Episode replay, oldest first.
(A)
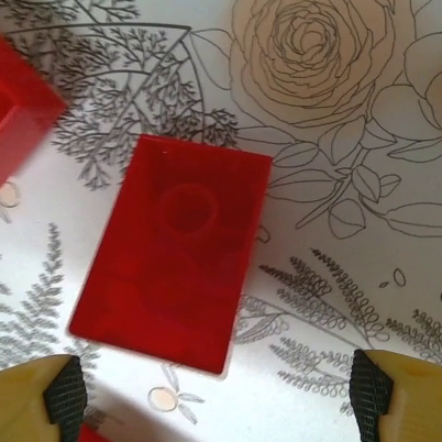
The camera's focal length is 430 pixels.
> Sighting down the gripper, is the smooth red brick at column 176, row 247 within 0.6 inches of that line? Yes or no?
No.
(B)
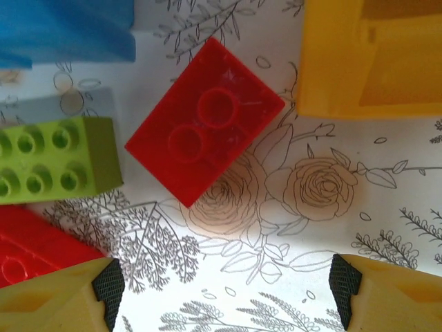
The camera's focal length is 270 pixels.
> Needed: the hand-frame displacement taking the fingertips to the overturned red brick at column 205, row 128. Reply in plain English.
The gripper-frame move from the fingertips to the overturned red brick at column 205, row 128 is 0.3 inches to the left, 1.7 inches up and 0.8 inches forward.
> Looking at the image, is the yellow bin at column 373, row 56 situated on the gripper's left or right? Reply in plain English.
Relative to the gripper, the yellow bin at column 373, row 56 is on the right.
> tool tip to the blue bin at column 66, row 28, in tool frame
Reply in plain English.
The displacement from the fingertips to the blue bin at column 66, row 28 in the end-effector frame is 1.6 inches to the left, 2.9 inches up and 0.2 inches forward.
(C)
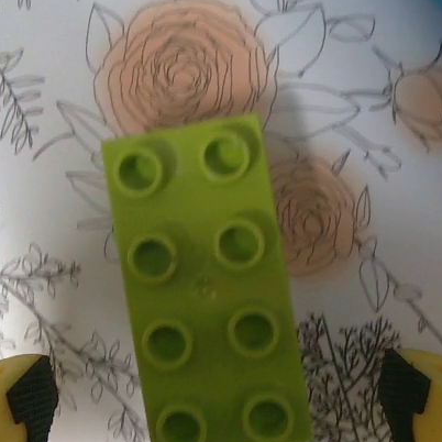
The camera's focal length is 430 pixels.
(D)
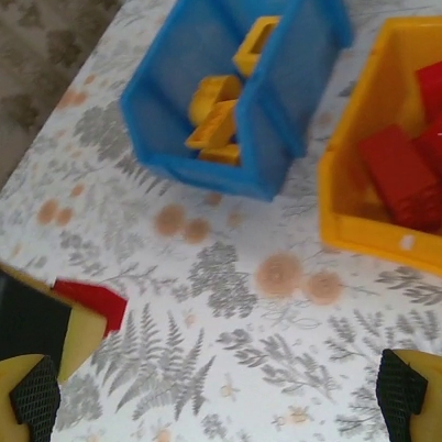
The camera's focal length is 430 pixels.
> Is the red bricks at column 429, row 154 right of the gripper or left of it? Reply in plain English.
From the hand's current position, the red bricks at column 429, row 154 are to the right.
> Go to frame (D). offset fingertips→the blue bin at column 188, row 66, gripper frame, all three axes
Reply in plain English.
To touch the blue bin at column 188, row 66, the robot must shift its gripper 0.9 inches to the left, 0.6 inches up and 16.3 inches forward.
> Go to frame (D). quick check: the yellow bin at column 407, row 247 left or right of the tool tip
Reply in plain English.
To bring the tool in line with the yellow bin at column 407, row 247, nudge it right.
